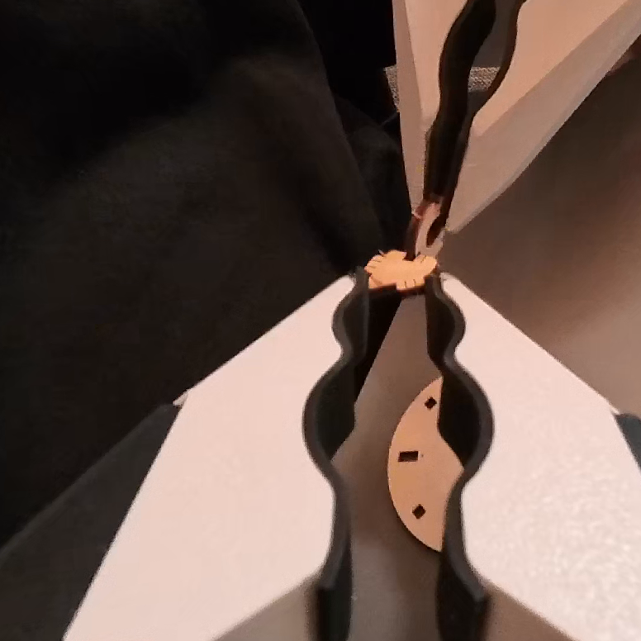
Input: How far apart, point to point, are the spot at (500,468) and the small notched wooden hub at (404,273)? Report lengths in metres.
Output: Roughly 0.075 metres.
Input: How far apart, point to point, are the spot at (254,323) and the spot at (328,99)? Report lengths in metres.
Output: Roughly 0.100 metres.
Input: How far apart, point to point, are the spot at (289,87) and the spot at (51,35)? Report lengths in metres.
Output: Roughly 0.085 metres.
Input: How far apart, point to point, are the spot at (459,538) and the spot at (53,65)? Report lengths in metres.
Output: Roughly 0.203 metres.
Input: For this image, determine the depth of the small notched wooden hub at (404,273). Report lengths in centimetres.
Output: Roughly 15.1 centimetres.
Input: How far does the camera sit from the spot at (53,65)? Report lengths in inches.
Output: Roughly 8.6 inches.
